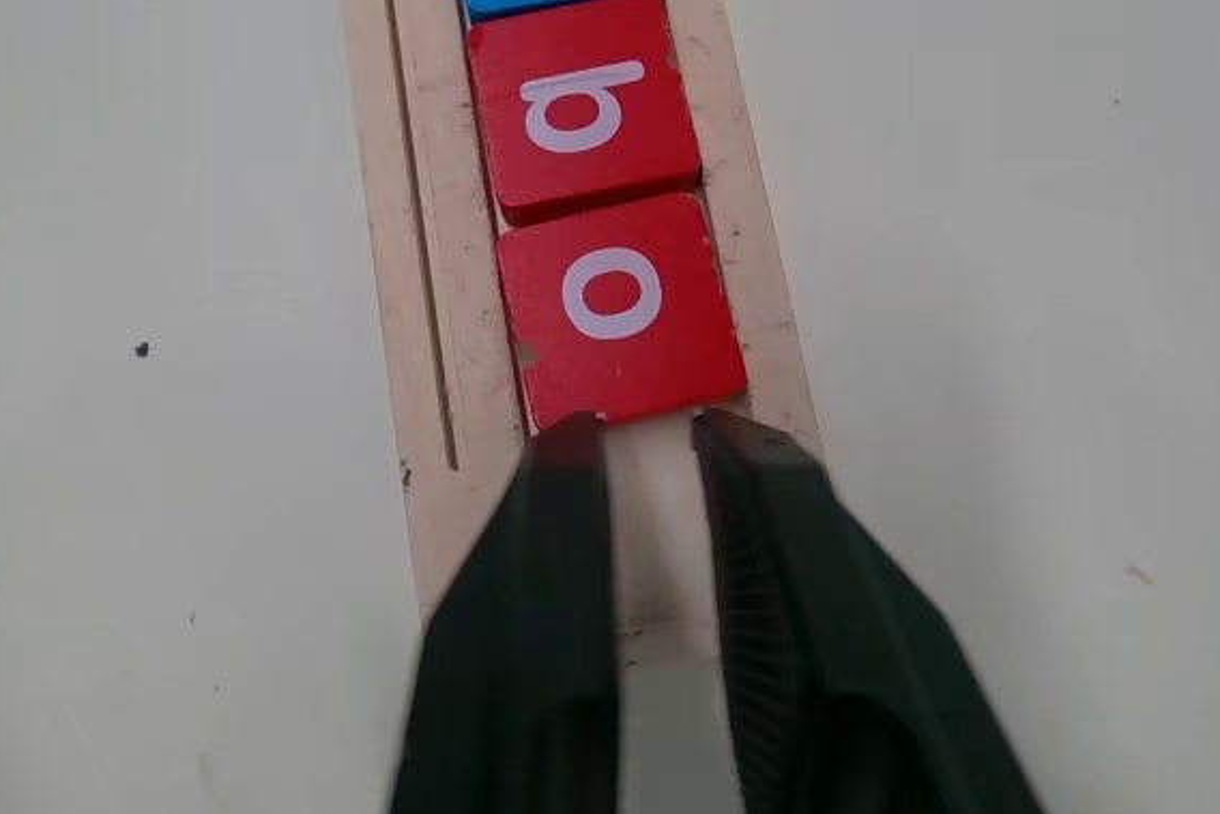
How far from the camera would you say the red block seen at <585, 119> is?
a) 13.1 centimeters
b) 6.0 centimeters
a

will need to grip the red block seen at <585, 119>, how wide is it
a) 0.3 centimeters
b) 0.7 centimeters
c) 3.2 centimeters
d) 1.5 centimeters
c

